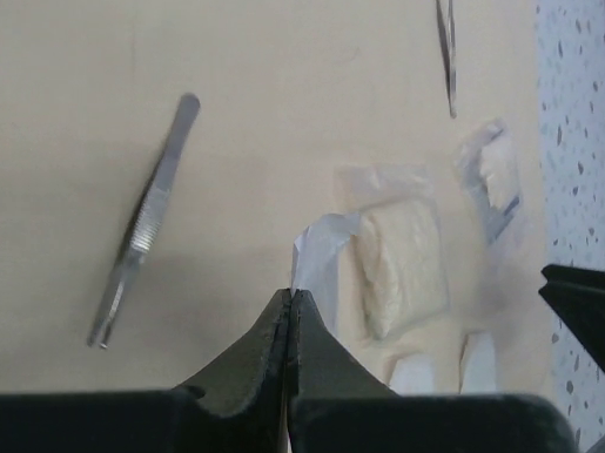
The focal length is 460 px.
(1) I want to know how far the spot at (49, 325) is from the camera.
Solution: That's 20.0 centimetres.
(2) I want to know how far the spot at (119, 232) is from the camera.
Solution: That's 21.9 centimetres.
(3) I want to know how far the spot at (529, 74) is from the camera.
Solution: That's 50.5 centimetres.
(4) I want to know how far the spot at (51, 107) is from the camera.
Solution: That's 20.3 centimetres.
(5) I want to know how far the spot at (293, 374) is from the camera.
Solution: That's 8.2 centimetres.
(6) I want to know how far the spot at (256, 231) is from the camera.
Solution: That's 26.7 centimetres.
